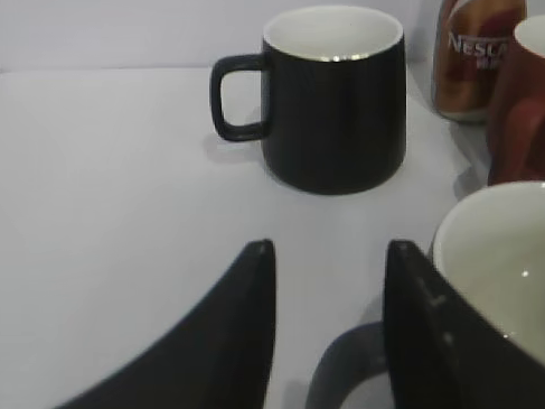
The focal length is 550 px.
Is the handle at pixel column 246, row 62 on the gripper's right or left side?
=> left
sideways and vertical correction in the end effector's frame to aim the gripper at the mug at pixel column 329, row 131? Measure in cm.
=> right 0.4 and down 3.3
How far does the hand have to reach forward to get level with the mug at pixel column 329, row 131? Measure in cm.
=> 17.5
